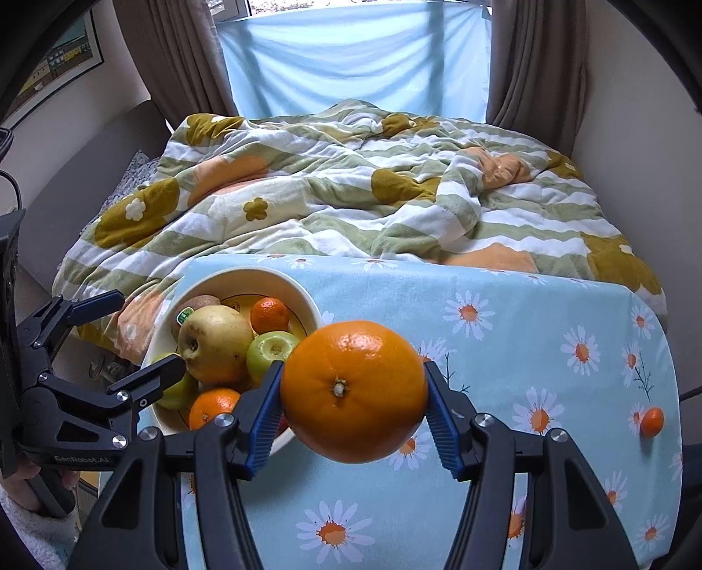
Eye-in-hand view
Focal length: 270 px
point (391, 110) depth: 1159 mm
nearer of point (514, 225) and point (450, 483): point (450, 483)
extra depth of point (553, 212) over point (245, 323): 362 mm
